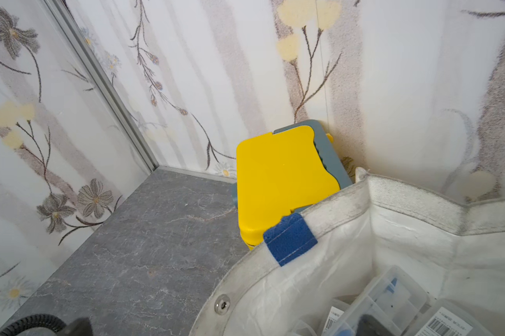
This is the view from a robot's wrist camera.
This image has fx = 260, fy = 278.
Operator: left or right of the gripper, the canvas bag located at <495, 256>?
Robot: right
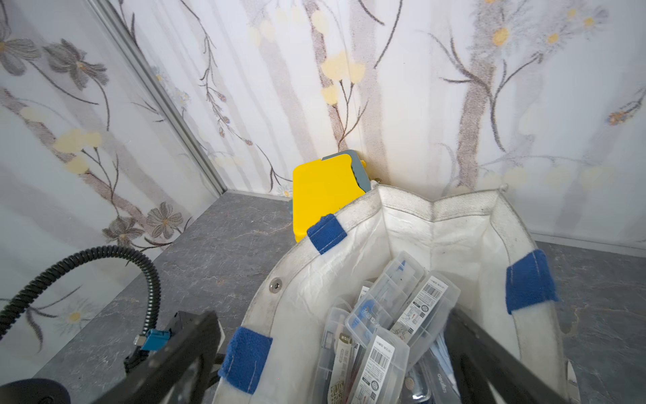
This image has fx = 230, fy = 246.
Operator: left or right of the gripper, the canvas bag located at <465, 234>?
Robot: right
